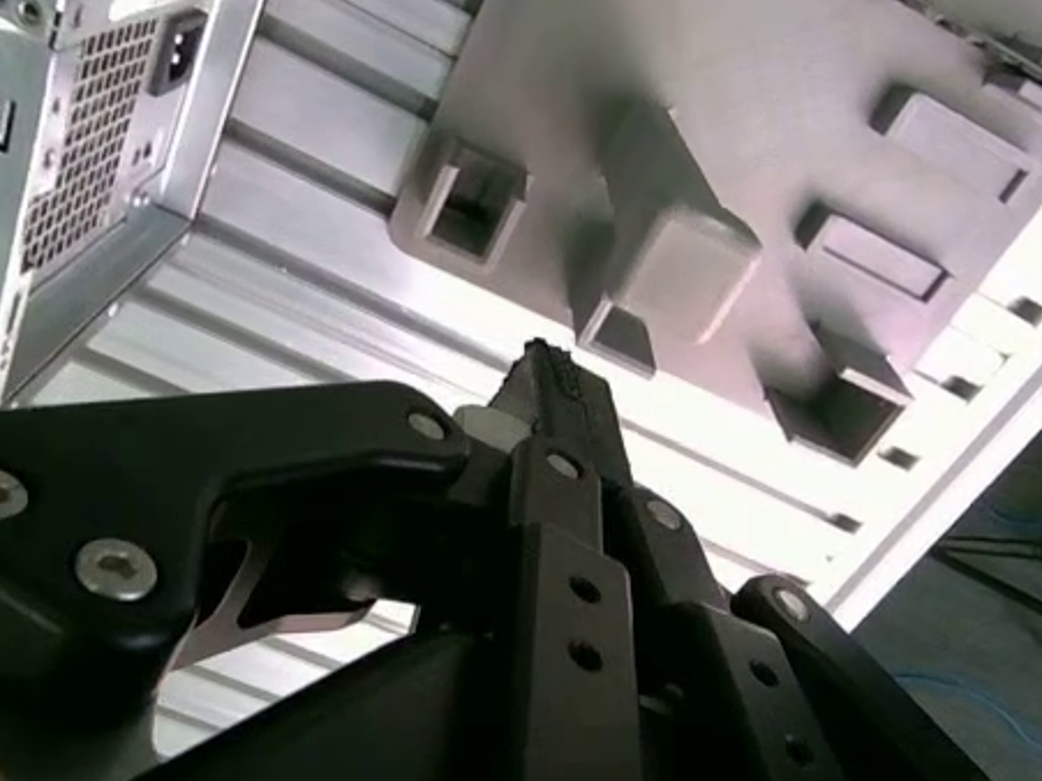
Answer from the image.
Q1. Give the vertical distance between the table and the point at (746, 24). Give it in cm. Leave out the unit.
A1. 0.0

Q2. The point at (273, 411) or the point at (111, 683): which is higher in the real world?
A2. point at (111, 683)

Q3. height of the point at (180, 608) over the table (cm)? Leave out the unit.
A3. 29.0

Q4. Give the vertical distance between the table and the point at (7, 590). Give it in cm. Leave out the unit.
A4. 29.4

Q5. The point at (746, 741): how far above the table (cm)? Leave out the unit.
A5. 28.8

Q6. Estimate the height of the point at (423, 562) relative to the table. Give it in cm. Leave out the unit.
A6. 25.7

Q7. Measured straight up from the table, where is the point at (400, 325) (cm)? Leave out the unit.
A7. 0.0

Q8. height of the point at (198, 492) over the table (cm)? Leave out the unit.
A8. 27.5

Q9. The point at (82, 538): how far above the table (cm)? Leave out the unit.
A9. 28.6

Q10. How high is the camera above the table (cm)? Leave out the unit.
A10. 34.5

